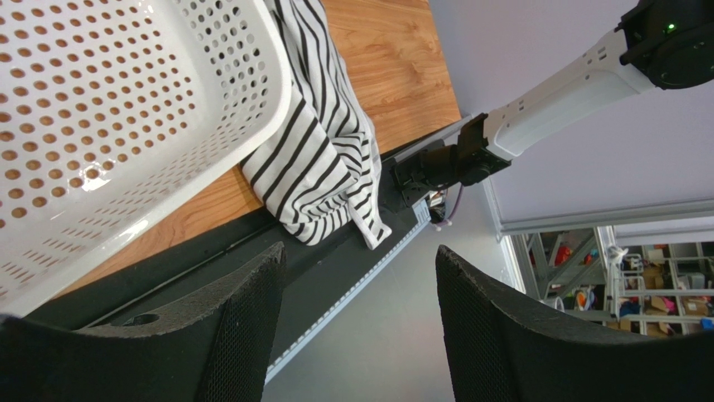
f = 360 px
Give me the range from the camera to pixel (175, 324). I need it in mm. About 67 millimetres.
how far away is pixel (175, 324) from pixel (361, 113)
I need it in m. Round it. About 0.41 metres.
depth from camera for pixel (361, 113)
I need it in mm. About 449 millimetres.
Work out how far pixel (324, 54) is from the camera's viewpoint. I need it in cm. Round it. About 38 centimetres.
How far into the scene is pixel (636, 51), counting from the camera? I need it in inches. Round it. About 14 inches.
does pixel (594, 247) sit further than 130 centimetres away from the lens Yes.
